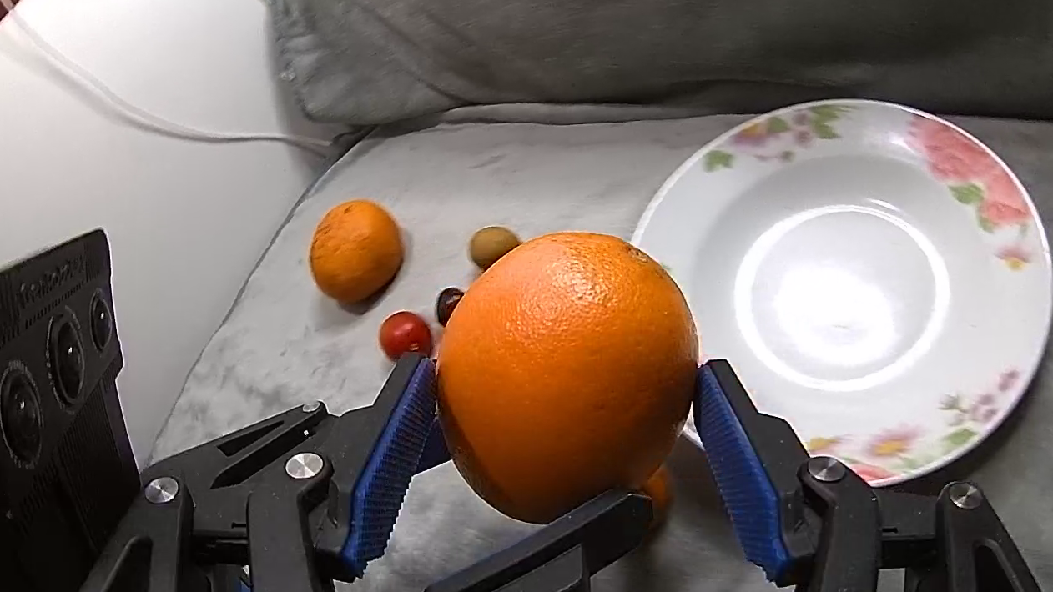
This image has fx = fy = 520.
(1) Give the 3D distance separating the flowered white plate at (859,255) and the red tomato at (405,331). Use centimetres. Reply in plain English.
Solution: It's about 23.4 cm.
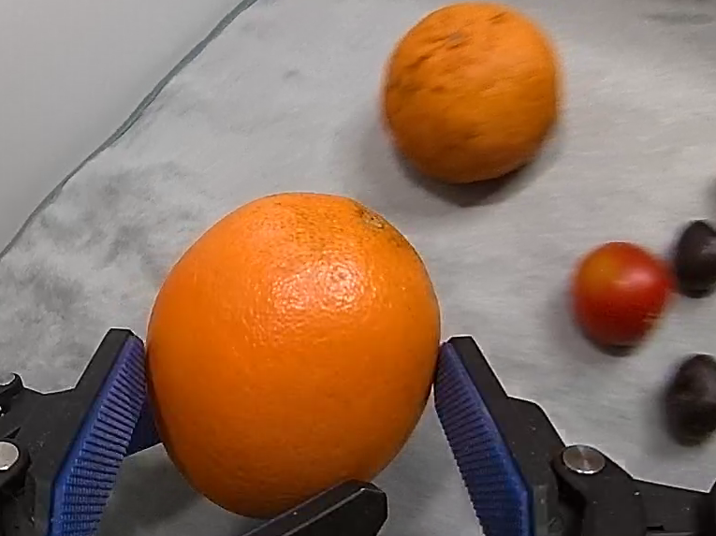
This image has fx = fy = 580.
(2) Give the 3D distance separating the large orange at (293,330) and the red tomato at (621,287). Use centimetres. Reply in plain English.
Solution: It's about 10.9 cm.
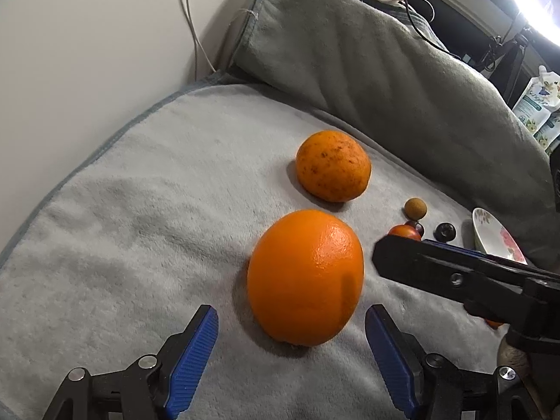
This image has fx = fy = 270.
(3) Give the 3D distance separating the big smooth orange at (306,271) and the speckled orange at (332,166). Use centimetres. Reply in plain English.
Solution: It's about 12.7 cm.
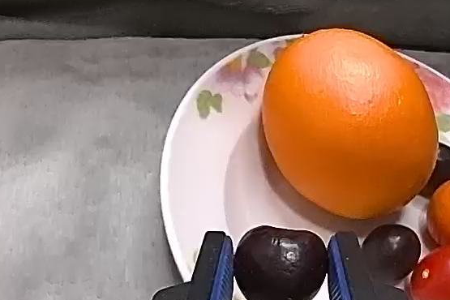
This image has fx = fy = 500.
(4) Give the 3D distance separating the floral plate at (220,181) and the grey cushion at (17,155). Use centimetres. Reply in plain English.
Solution: It's about 8.3 cm.
